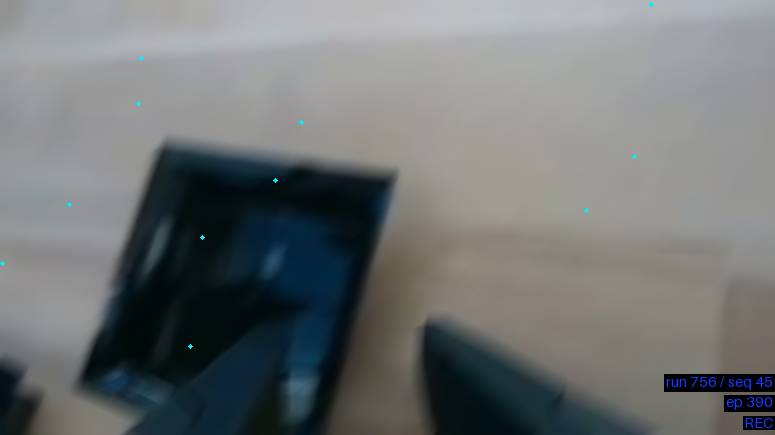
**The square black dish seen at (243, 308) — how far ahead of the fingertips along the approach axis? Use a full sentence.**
To be level with the square black dish seen at (243, 308), the gripper must still advance 0.019 m.

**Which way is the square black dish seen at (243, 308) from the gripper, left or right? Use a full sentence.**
To grasp the square black dish seen at (243, 308), the jaws have to slide left.

